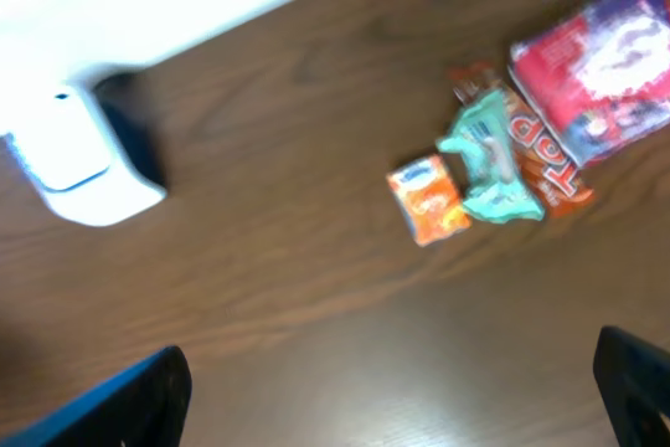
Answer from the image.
Operator: Before I do anything, I need to know how wide the orange packet near <421, 181> is. Measure in meters.
Robot: Approximately 0.054 m.
Operator: Actual length of the orange packet near <421, 181>, please. Measure in meters.
Robot: Estimated 0.077 m.
Operator: how far away is the orange packet near <421, 181> from the camera in this shot
Measure in meters.
Robot: Roughly 0.375 m from the viewpoint.
